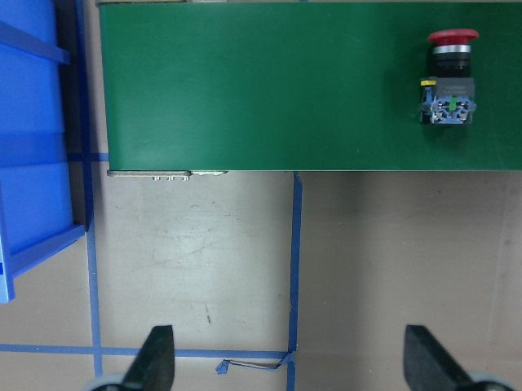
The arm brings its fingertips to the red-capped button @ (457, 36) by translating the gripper 14.9 centimeters to the right, 17.4 centimeters up and 17.7 centimeters forward.
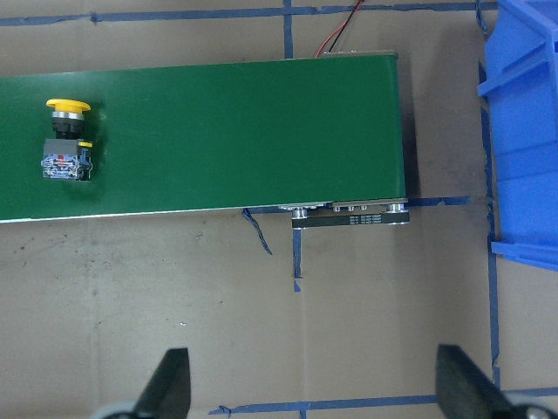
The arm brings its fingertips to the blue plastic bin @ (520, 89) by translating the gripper 23.8 centimeters to the right, 15.3 centimeters up and 28.3 centimeters forward.
